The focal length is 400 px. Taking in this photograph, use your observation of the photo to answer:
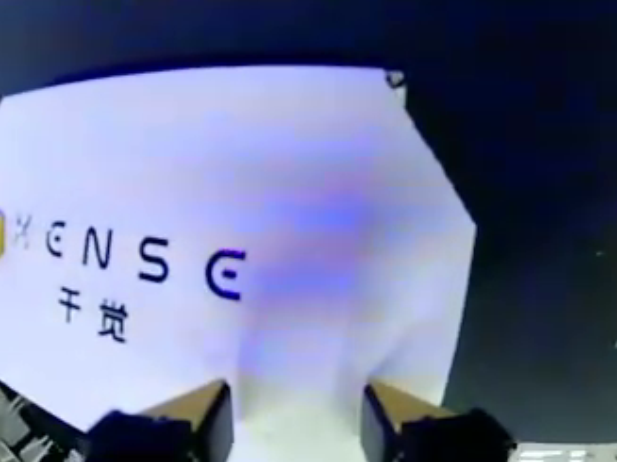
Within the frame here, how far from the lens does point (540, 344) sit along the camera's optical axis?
0.562 ft

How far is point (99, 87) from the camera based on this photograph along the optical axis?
0.133m

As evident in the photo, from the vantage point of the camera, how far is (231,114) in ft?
0.381

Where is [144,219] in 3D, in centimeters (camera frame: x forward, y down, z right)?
(12.2, -0.4, -5.4)

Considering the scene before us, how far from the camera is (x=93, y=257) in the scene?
128mm

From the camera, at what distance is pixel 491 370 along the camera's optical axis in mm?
187

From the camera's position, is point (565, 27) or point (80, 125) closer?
point (565, 27)

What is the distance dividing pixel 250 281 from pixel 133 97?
8.0 centimetres

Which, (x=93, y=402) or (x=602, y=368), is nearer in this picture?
(x=93, y=402)

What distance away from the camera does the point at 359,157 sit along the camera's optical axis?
0.367 ft

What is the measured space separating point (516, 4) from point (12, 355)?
266 mm

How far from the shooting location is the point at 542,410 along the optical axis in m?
0.191

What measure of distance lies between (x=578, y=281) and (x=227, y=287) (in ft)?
0.505

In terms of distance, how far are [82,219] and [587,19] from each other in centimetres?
20.5

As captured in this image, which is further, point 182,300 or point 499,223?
point 499,223

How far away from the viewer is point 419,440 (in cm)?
7.2

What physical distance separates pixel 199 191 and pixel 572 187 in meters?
0.143

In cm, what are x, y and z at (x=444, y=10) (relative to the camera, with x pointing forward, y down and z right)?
(12.2, -8.0, 5.0)

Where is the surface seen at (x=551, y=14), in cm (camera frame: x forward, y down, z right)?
(10.9, -8.0, 9.1)

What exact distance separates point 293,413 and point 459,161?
110 millimetres

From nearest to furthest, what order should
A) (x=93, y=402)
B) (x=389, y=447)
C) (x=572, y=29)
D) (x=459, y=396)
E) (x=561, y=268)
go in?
(x=389, y=447) → (x=572, y=29) → (x=93, y=402) → (x=561, y=268) → (x=459, y=396)

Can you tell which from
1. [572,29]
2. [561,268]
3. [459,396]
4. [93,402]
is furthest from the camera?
[459,396]

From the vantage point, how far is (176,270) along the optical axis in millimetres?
118
